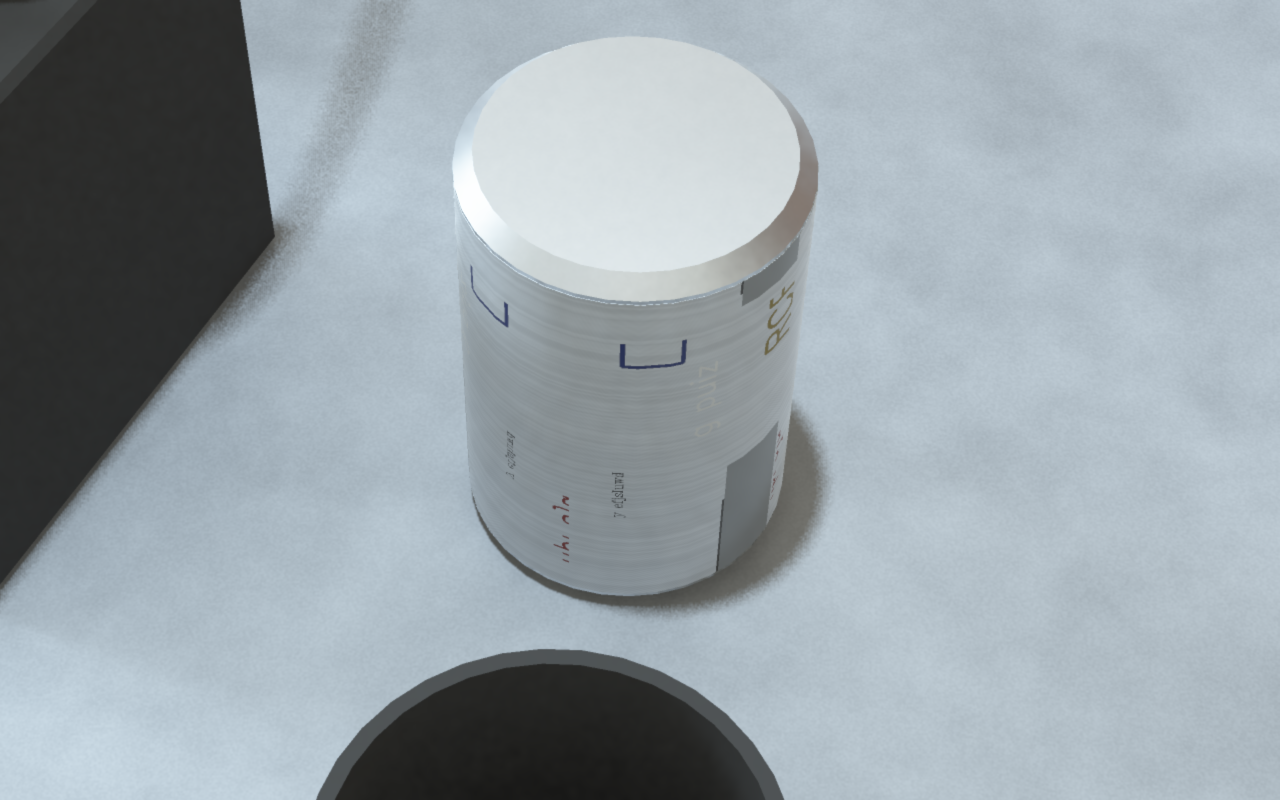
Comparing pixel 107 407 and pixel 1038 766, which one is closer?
pixel 1038 766

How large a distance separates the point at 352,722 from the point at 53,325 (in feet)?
0.36

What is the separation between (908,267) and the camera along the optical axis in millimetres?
595

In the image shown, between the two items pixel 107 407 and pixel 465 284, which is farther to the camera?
pixel 107 407

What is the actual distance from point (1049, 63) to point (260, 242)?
22.4cm

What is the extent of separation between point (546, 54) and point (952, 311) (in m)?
0.15

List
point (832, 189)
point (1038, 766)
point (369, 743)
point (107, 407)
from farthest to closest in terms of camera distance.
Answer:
point (832, 189), point (107, 407), point (1038, 766), point (369, 743)

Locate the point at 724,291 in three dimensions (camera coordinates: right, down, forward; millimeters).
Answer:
(16, -21, 450)

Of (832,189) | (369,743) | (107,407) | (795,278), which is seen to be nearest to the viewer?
(369,743)

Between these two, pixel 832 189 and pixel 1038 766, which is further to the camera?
pixel 832 189

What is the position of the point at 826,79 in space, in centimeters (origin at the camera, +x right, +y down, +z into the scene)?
(5.1, -8.8, 63.7)

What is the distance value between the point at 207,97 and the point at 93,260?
49mm

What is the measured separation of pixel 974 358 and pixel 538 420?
0.462 ft

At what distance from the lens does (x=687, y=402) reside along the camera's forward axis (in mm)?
473

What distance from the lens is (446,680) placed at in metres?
0.40

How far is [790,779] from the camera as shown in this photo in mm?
502

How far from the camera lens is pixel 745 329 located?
464mm

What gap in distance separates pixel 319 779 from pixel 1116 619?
0.18 m

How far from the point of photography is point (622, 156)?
464 millimetres

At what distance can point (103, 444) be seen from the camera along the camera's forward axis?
0.55m

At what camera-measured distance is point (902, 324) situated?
58.3cm

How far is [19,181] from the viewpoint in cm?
47.2

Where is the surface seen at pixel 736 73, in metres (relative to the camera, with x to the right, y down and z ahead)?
(0.020, -0.068, 0.480)
